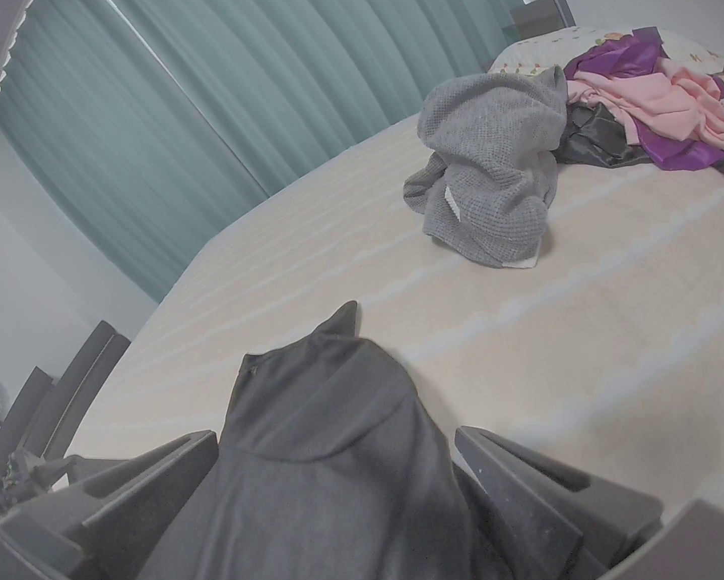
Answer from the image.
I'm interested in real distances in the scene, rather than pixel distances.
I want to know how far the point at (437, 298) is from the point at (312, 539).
Approximately 7.4 inches.
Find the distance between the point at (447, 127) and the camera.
Approximately 8.9 inches.
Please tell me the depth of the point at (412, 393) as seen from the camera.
Approximately 5.2 inches.
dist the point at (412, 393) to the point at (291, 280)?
Approximately 10.8 inches.
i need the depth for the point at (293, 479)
Approximately 5.5 inches.
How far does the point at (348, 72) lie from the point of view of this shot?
Approximately 41.9 inches.
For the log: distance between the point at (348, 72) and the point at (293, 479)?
Approximately 59.0 inches.
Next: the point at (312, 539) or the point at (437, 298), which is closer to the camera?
The point at (312, 539).
